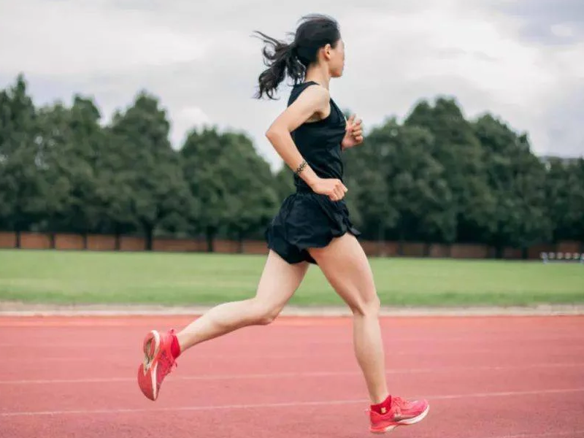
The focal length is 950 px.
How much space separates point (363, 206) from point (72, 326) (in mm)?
64447

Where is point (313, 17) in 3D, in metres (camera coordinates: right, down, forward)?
(0.12, -1.14, 5.38)

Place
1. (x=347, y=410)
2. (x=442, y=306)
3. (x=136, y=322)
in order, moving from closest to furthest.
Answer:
(x=347, y=410), (x=136, y=322), (x=442, y=306)

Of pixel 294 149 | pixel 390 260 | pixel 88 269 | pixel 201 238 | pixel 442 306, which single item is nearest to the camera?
pixel 294 149

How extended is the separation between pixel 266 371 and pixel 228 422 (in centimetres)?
242

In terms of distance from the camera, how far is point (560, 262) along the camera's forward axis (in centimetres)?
7205

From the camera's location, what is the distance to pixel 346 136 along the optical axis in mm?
5532

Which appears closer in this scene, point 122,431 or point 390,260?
point 122,431

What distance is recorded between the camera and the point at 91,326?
12.8 metres

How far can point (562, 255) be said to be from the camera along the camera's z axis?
3088 inches

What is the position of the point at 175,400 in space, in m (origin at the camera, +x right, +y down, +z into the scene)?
(-0.84, 1.31, 6.79)

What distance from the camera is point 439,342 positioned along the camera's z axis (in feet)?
38.4

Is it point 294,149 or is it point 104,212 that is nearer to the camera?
point 294,149

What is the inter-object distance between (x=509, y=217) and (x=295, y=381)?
73894 mm

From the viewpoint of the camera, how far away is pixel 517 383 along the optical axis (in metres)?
8.10

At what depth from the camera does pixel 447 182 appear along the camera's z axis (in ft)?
263

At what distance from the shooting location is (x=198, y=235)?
7890 cm

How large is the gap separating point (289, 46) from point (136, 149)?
7133 cm

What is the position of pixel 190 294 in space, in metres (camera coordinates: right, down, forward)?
(-2.13, 1.60, 19.93)

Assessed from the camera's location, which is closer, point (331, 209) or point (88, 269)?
point (331, 209)

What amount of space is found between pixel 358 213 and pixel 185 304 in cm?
5840

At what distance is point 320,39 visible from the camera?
5.34m

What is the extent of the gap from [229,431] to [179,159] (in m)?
72.8
